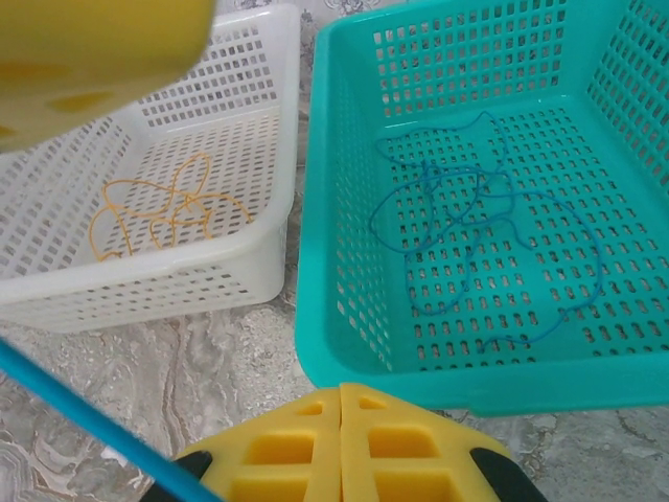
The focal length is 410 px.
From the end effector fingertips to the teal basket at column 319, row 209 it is 128mm.
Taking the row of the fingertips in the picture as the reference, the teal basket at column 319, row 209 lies above it.
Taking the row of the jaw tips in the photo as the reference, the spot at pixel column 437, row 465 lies below it.
